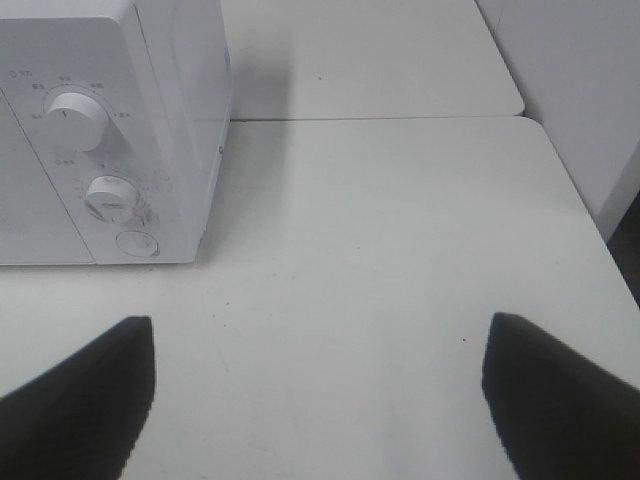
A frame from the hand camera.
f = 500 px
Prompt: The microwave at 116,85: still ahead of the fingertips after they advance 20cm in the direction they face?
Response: Yes.

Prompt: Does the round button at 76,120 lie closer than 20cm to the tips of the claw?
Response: No.

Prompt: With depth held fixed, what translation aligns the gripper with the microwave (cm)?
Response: left 12.9 and up 3.7

